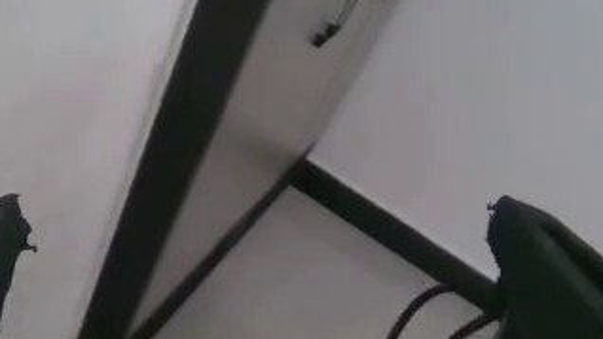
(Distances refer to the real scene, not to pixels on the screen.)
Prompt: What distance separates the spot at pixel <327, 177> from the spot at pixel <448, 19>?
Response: roughly 0.45 m

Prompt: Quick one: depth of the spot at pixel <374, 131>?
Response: roughly 1.52 m

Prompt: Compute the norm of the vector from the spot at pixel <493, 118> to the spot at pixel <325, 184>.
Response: roughly 0.41 m

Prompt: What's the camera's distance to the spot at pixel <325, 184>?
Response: roughly 1.56 m

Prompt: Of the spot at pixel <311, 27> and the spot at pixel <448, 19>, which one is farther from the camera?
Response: the spot at pixel <448, 19>

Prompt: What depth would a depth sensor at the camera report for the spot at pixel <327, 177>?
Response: roughly 1.57 m

